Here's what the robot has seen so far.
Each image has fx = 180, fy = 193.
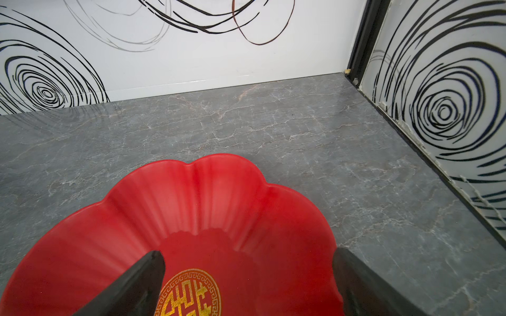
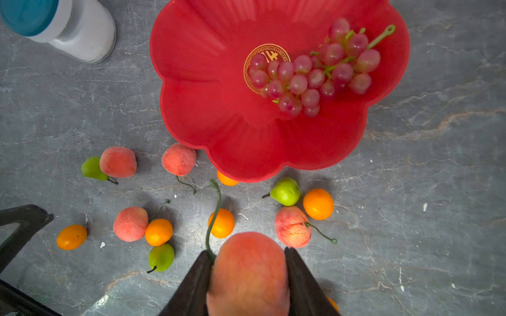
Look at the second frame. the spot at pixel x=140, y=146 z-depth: 263 millimeters
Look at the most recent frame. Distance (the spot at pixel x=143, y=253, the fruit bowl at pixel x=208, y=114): 216 millimeters
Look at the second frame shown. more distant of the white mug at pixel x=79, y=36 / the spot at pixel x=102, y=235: the spot at pixel x=102, y=235
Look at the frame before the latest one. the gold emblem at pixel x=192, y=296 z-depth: 158 millimeters
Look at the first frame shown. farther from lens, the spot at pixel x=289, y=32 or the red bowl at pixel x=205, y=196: the spot at pixel x=289, y=32
